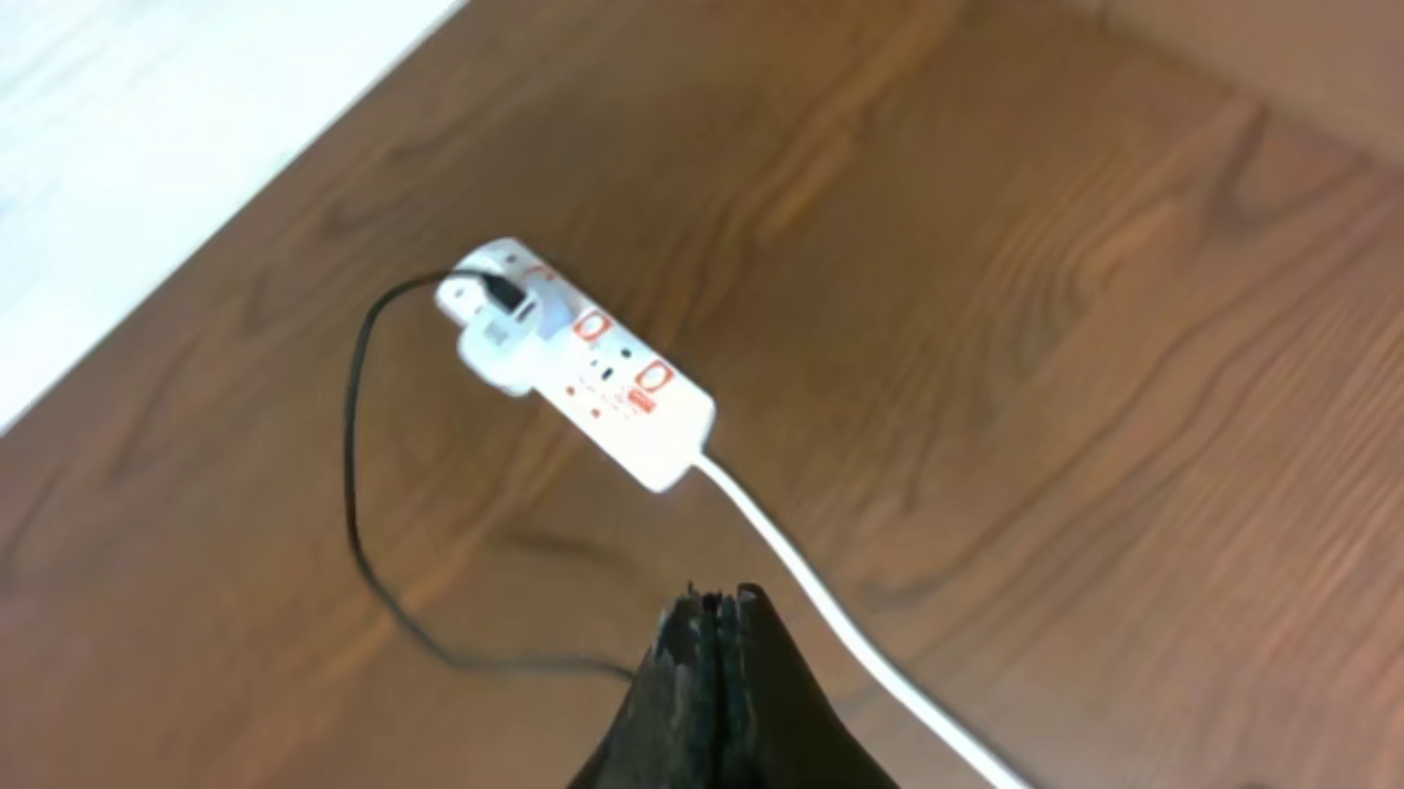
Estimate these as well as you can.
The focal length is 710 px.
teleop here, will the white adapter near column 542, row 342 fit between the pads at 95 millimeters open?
yes
